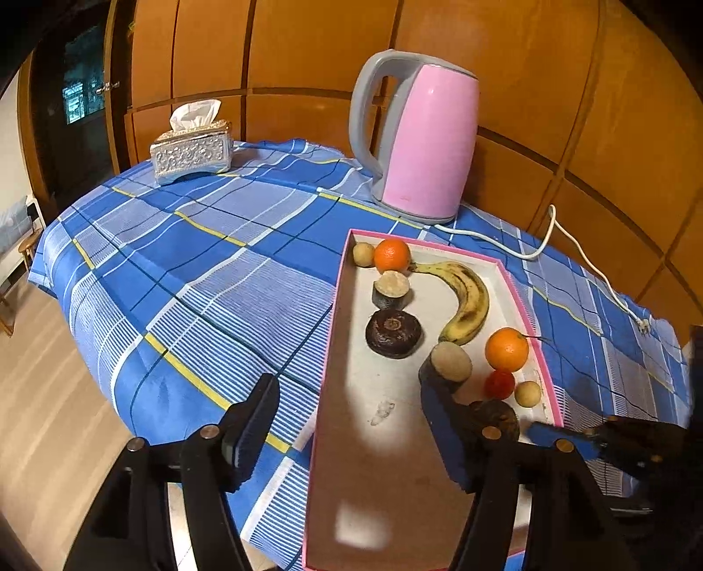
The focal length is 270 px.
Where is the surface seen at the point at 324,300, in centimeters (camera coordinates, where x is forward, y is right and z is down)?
(24.8, -2.3, -0.5)

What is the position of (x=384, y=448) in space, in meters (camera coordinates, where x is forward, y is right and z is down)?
(0.160, 0.023, 0.094)

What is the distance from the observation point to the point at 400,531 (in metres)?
0.121

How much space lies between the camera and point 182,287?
9.05 inches

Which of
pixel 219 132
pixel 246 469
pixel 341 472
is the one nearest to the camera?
pixel 246 469

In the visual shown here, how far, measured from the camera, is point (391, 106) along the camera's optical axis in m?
0.276

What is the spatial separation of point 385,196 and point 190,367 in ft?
1.069

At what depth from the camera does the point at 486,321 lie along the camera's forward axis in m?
0.254

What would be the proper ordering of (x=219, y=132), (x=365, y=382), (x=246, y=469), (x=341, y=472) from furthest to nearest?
1. (x=219, y=132)
2. (x=365, y=382)
3. (x=341, y=472)
4. (x=246, y=469)

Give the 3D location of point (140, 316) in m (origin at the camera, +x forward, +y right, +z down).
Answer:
(0.201, -0.198, 0.011)

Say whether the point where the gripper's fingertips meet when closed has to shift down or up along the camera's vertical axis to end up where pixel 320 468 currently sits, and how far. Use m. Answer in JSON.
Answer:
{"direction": "down", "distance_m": 0.066}

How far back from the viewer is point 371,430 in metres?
0.168

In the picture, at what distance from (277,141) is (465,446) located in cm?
73.1

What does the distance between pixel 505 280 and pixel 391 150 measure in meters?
0.220

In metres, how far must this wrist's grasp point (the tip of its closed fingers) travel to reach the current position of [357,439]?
0.062

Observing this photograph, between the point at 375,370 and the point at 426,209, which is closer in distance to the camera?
the point at 375,370

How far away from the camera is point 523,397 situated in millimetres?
181

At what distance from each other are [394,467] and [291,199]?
14.56 inches

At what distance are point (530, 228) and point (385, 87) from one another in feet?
1.368

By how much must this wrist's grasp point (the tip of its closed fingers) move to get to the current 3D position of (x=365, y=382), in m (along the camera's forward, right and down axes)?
(0.063, 0.012, 0.022)

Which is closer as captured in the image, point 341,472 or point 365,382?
point 341,472

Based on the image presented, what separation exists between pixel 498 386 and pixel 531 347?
2.58 inches

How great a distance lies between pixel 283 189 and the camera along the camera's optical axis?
1.314 ft

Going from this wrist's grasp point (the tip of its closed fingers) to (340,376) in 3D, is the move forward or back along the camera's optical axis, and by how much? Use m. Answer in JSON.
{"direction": "forward", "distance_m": 0.063}

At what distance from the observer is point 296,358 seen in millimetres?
201

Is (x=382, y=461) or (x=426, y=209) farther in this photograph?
(x=426, y=209)

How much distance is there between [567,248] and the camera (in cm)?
43.1
